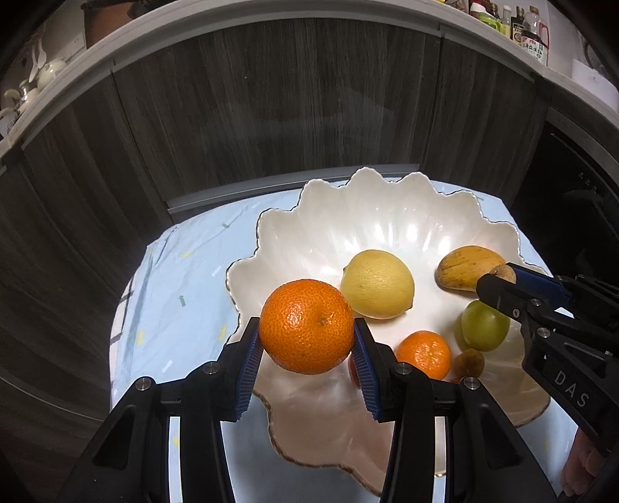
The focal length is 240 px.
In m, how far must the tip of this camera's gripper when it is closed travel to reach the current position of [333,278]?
0.10

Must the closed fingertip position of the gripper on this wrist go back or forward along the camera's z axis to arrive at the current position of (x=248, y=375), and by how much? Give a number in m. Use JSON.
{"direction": "back", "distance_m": 0.049}

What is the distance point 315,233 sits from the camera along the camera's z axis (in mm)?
230

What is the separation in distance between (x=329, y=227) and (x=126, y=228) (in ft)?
1.70

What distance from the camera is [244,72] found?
0.920ft

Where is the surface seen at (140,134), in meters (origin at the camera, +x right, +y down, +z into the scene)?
(-0.306, -0.238, 0.309)

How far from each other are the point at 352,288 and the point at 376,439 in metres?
0.12

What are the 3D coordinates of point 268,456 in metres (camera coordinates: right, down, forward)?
(-0.030, 0.148, 0.137)

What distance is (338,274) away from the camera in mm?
233

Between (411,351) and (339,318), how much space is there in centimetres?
8.5

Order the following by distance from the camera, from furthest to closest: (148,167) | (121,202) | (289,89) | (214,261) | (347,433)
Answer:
(121,202) > (148,167) > (289,89) > (214,261) > (347,433)

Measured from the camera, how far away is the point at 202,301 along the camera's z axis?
0.23 meters

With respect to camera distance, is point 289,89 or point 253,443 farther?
point 289,89

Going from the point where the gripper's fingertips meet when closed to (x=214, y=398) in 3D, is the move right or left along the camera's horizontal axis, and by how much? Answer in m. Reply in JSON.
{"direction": "left", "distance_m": 0.029}

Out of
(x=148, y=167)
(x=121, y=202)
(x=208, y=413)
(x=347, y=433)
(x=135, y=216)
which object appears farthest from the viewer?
(x=135, y=216)

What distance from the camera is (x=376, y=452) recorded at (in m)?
0.12

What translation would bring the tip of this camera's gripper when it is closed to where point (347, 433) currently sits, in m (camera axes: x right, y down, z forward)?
(0.028, 0.083, 0.002)

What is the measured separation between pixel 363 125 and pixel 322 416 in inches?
18.06

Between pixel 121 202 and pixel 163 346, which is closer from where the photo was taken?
pixel 163 346

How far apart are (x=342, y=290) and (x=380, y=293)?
32 mm

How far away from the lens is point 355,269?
17.9 centimetres

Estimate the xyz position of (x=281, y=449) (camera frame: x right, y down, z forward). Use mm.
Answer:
(-13, 94, 93)

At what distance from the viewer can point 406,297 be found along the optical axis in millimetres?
175

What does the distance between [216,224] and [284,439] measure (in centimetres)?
26.6

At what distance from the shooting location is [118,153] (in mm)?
318

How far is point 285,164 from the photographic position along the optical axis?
0.44 meters
